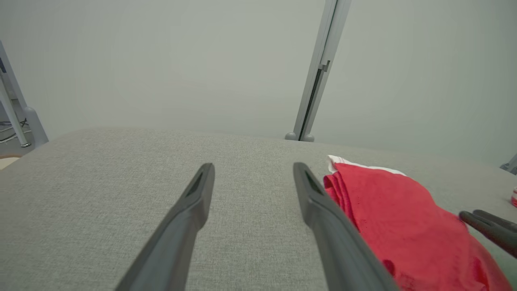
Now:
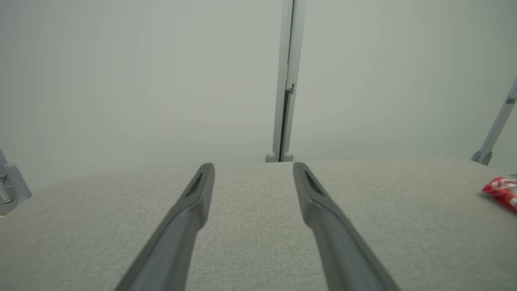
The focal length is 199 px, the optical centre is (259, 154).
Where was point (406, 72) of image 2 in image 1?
[453, 65]
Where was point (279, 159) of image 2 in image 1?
[299, 139]
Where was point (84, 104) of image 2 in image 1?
[107, 54]
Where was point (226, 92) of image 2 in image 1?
[255, 60]
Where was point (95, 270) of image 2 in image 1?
[116, 222]
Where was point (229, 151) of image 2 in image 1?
[249, 124]
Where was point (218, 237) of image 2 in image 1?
[246, 207]
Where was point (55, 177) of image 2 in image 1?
[72, 127]
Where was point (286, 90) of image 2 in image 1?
[319, 68]
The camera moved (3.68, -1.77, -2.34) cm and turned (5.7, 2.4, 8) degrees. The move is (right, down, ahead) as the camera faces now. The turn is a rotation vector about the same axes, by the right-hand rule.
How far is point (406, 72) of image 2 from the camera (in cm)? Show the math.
In image 1: (453, 65)
Lens distortion: too large to triangulate
Estimated depth ~ 71.8 cm
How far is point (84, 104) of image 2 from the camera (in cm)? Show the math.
In image 1: (107, 54)
Lens distortion: too large to triangulate
Estimated depth ~ 62.4 cm
